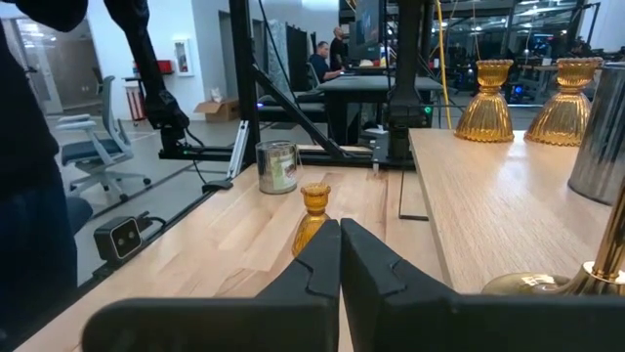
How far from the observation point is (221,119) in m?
5.85

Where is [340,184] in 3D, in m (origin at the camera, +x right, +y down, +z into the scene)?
(0.062, 0.014, 0.658)

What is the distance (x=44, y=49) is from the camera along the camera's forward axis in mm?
4781

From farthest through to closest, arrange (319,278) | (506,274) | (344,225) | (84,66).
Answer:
1. (84,66)
2. (506,274)
3. (344,225)
4. (319,278)

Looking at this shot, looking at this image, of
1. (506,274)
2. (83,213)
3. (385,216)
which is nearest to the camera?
(506,274)

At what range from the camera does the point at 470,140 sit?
39.1cm

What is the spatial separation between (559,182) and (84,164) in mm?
3142

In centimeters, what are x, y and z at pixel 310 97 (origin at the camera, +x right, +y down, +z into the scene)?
(-0.2, -35.1, 139.2)

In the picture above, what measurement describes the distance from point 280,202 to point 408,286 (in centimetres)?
52.9

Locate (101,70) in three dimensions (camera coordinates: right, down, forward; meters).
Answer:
(-3.355, -1.706, 5.030)

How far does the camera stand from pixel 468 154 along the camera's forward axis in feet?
1.11

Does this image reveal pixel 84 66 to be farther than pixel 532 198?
Yes

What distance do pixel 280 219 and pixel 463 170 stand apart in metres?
0.31

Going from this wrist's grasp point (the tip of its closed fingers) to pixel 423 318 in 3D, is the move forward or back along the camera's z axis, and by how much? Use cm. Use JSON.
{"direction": "back", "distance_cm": 6.4}

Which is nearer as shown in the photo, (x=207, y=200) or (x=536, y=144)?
(x=536, y=144)

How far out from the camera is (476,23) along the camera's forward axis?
507.4 centimetres

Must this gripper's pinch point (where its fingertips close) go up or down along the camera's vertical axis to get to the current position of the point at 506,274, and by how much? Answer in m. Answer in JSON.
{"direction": "down", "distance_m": 0.029}

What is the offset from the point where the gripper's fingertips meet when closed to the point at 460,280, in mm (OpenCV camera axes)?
(62, 31, 43)

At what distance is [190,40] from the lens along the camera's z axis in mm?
5310

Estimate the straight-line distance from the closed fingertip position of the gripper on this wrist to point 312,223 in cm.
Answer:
30.8

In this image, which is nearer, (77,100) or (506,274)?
(506,274)

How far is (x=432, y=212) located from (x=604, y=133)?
0.13m

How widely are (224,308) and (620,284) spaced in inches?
5.89

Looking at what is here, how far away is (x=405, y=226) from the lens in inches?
19.29

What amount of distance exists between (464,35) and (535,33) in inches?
39.88

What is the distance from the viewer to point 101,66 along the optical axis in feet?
16.41

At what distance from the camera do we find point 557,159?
310 millimetres
